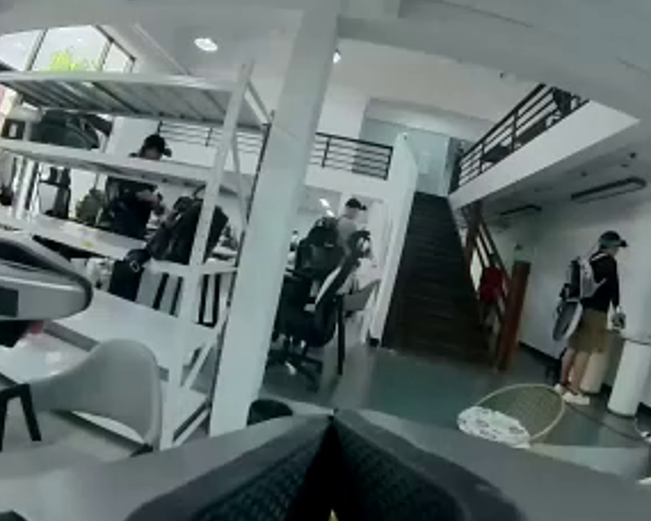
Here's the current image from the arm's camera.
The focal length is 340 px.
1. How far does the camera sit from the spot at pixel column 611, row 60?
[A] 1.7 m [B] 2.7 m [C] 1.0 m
A
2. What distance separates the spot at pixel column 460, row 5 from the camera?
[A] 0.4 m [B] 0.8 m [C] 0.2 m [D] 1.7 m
D
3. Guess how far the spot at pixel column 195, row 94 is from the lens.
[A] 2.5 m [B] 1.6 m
B
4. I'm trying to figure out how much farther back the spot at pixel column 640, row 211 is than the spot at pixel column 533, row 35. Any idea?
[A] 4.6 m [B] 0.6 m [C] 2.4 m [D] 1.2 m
D
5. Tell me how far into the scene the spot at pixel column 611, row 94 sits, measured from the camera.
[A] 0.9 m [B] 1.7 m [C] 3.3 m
B
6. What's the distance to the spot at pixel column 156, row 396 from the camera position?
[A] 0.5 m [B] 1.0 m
B
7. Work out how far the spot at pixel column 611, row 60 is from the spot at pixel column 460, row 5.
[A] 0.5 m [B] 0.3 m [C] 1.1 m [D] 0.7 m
C
